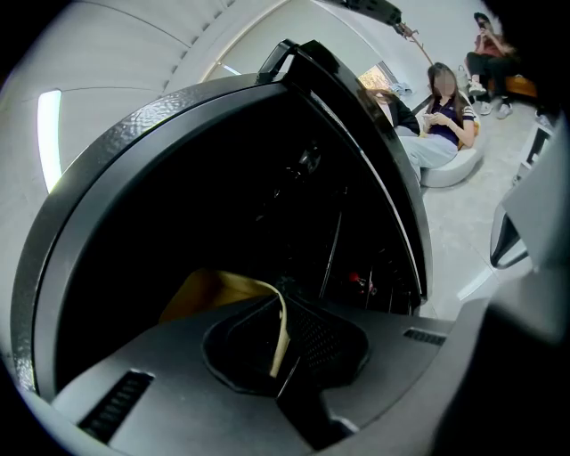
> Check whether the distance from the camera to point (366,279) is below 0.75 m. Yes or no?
yes
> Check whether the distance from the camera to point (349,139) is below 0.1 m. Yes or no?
no
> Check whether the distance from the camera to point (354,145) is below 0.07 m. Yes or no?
no
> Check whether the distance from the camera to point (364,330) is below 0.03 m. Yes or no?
no
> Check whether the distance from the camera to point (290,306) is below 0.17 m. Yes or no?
yes
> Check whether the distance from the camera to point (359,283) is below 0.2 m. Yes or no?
no
